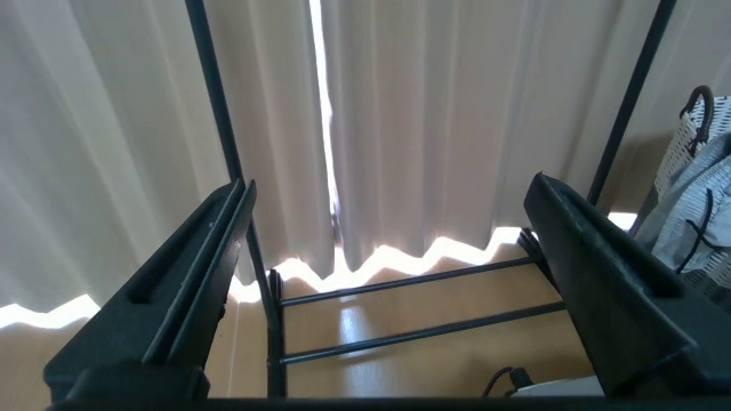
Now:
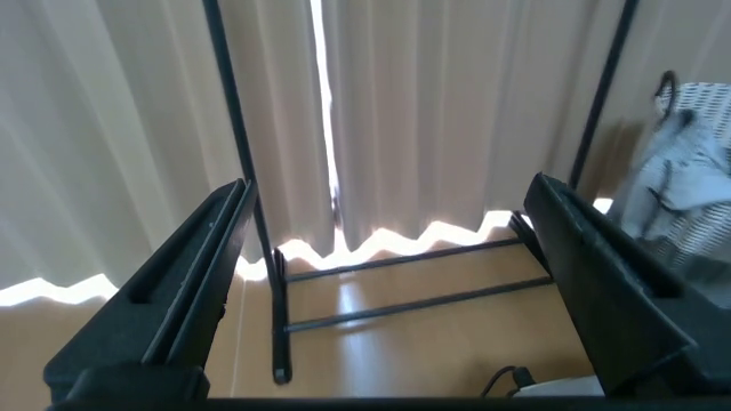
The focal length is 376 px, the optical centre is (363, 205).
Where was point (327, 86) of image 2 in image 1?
[327, 98]
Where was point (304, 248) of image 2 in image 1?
[302, 268]
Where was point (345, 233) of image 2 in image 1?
[345, 251]
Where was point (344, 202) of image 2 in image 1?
[344, 217]
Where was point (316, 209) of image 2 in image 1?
[315, 225]
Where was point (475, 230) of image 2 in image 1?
[483, 247]
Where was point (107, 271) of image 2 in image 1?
[92, 291]
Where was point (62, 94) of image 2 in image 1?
[35, 107]
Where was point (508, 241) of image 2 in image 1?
[519, 261]
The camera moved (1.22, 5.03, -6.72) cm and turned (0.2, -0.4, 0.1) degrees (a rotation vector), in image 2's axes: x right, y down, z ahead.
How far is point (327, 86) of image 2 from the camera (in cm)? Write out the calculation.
Same point in image 1: (327, 98)
Lens distortion: small
With the camera's turn undone = (327, 98) rotated by (-0.2, 0.4, -0.1) degrees = (329, 100)
Parallax in y = 100 - 86 = 14 px
Pixels from centre = 100 - 205 = -105 px
Depth = (focal length * move down - pixels from centre * move ahead) / parallax = (376 * 5.03 - (-105) * (-6.72)) / 14 = (1891.28 - 705.6) / 14 = 1185.68 / 14 = 84.7 cm
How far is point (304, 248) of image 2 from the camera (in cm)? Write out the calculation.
Same point in image 1: (302, 268)
Lens distortion: small
With the camera's turn undone = (302, 268) rotated by (-0.2, 0.4, -0.1) degrees = (305, 269)
Parallax in y = 269 - 248 = 21 px
Pixels from centre = 269 - 205 = 64 px
Depth = (focal length * move down - pixels from centre * move ahead) / parallax = (376 * 5.03 - 64 * (-6.72)) / 21 = (1891.28 - (-430.08)) / 21 = 2321.36 / 21 = 110.5 cm
